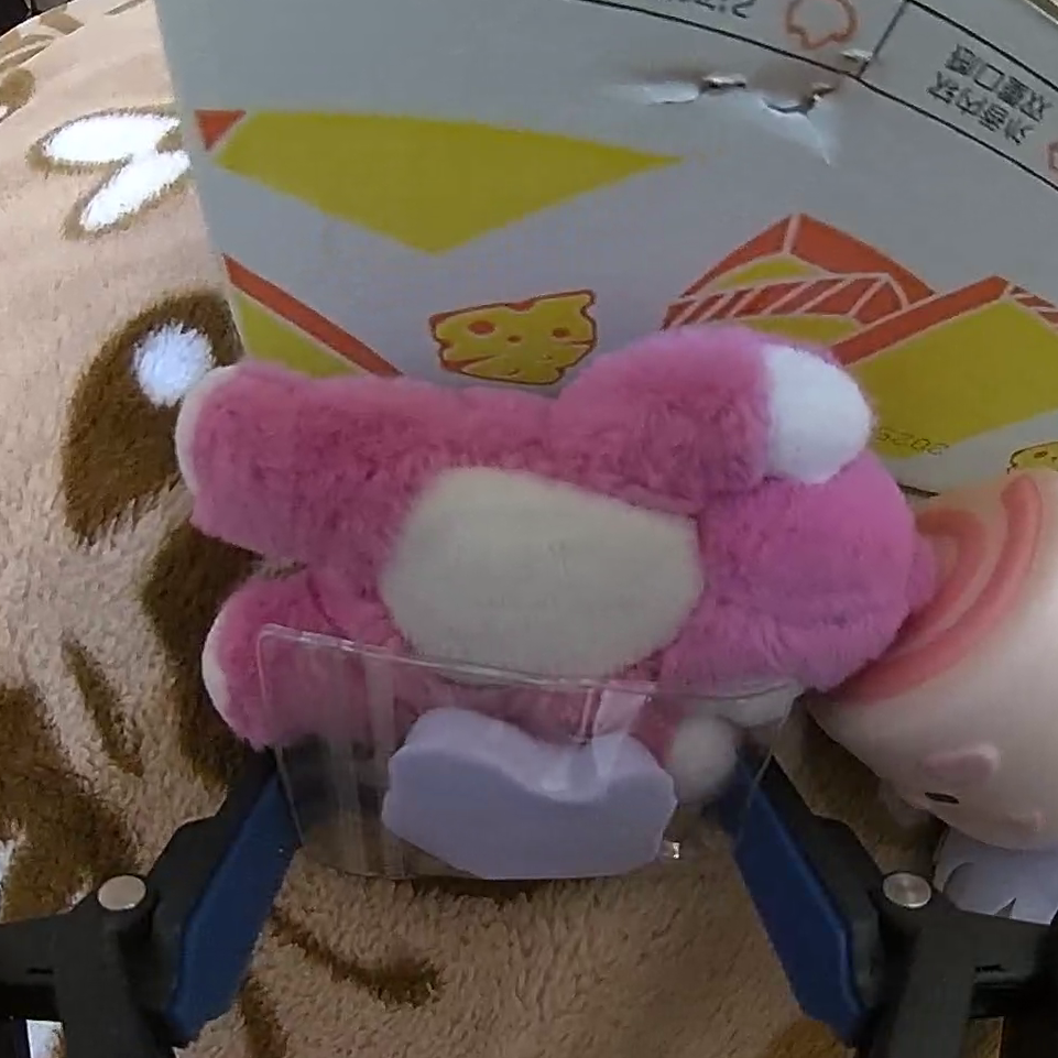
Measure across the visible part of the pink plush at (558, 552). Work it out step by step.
Physical size ≈ 4.5 cm
Opposite edges: (547, 400), (572, 731)
Size in pixels = sqrt((572 - 547)^2 + (731 - 400)^2) = 332 px
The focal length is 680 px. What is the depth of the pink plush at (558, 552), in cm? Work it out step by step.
Distance from the camera = focal length * physical size / size in pixels = 680 * 4.5 / 332 = 9.2 cm
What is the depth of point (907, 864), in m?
0.126
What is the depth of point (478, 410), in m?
0.089
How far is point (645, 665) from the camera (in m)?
0.092
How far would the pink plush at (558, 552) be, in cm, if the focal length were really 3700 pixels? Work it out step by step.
Distance from the camera = focal length * physical size / size in pixels = 3700 * 4.5 / 332 = 50.2 cm
